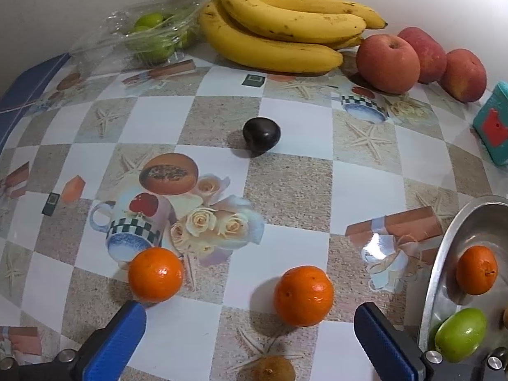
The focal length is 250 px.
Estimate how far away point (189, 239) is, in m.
0.181
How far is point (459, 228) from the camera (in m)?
0.138
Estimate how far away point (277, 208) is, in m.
0.185
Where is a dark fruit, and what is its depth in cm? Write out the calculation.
Position in the image: (260, 131)
Opposite edges: (244, 140), (279, 127)
Size in the image = sqrt((279 - 244)^2 + (140 - 127)^2) = 37 px
Actual size: about 2.9 cm
Distance = focal length * actual size / size in the image = 250 * 2.9 / 37 = 19.6 cm
